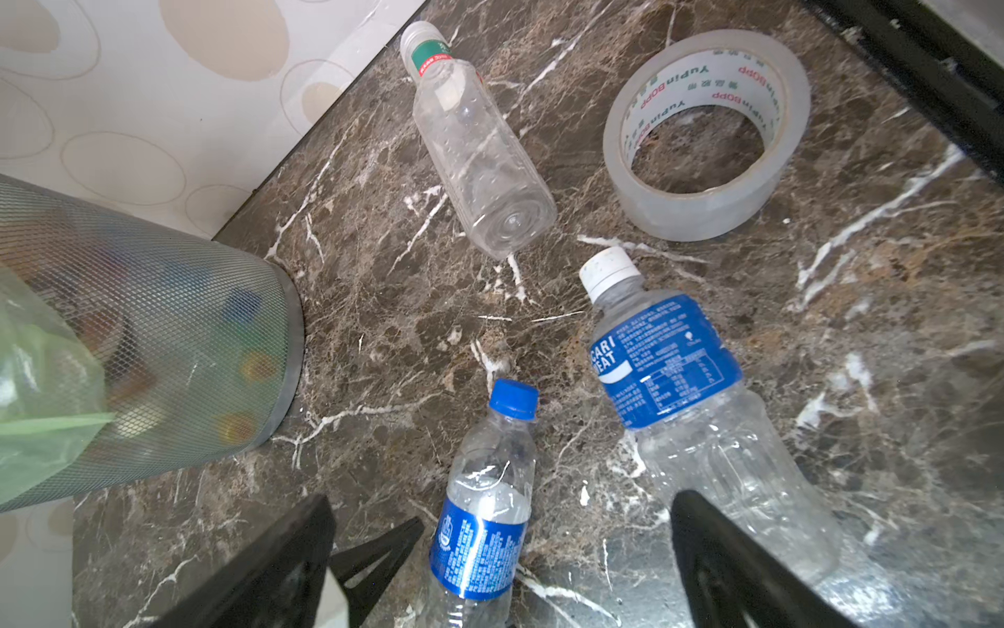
Would a ruler show the tape near (737, 70) as wider than 50 mm? (yes/no)

Yes

Guess how far the Pocari bottle near (671, 376) is from the lens.

162 mm

I'd like the distance from the camera to the tape near (737, 70).

194 mm

